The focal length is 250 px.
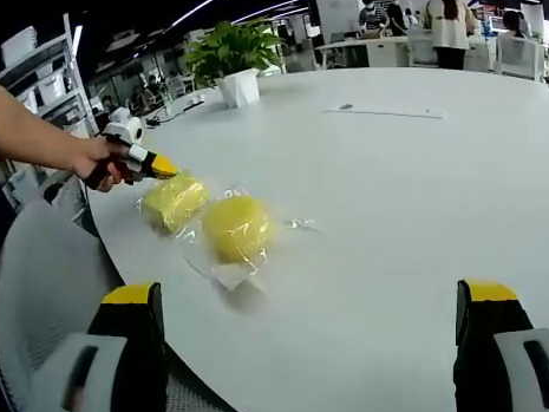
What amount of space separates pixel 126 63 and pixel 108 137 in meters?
6.903

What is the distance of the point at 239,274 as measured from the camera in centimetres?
24.4

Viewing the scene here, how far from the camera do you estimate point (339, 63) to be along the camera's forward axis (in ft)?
12.544

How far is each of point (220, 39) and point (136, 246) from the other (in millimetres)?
705

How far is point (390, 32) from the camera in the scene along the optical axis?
9.735 feet

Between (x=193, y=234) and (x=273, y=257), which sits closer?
(x=273, y=257)

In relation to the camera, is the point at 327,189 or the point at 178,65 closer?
the point at 327,189

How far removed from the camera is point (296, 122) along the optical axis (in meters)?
0.573

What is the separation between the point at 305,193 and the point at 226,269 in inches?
6.04

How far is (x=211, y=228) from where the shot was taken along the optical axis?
10.77 inches

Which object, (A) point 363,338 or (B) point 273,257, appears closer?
(A) point 363,338

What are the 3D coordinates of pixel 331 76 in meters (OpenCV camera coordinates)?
(0.232, -0.552, 0.938)

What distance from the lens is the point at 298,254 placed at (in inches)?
10.27

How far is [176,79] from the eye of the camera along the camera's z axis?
541.4 cm

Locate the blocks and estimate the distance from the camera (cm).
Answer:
(220, 218), 27.7 cm

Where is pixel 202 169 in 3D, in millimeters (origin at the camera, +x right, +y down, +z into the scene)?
(-152, -73, 503)

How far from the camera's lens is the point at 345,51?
11.464 feet

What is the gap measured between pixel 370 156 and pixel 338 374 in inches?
12.50
